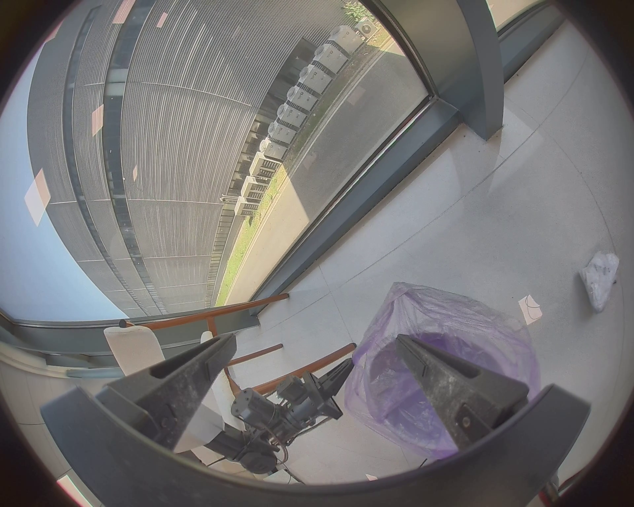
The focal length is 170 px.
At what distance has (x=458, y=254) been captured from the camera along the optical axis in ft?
0.981

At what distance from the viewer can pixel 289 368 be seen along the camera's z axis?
83.5 cm

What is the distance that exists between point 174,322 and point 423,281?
777 mm

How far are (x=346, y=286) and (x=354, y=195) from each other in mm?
274

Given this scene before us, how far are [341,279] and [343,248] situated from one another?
0.101m

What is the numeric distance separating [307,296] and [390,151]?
22.35 inches

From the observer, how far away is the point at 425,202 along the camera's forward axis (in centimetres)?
34.8

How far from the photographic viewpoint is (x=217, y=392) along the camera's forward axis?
0.887ft

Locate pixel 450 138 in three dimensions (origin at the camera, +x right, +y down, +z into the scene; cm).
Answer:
(30.8, -26.3, 28.0)

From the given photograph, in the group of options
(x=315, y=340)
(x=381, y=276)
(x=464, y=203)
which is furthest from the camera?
(x=315, y=340)

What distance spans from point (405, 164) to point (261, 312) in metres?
1.083

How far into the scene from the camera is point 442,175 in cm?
30.9

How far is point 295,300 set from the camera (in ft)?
2.453

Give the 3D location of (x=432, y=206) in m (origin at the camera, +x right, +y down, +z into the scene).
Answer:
(0.266, -0.108, 0.335)

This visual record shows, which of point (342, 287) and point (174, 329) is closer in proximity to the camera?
point (342, 287)

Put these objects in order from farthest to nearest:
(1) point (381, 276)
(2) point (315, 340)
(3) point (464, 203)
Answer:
(2) point (315, 340)
(1) point (381, 276)
(3) point (464, 203)

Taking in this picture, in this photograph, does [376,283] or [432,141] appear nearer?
[432,141]

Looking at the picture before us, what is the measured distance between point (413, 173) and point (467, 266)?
248mm

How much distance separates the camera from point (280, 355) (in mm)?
890

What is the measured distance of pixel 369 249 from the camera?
0.469 metres

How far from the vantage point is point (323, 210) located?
1.731ft

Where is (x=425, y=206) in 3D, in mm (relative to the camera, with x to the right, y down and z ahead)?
(255, -110, 347)
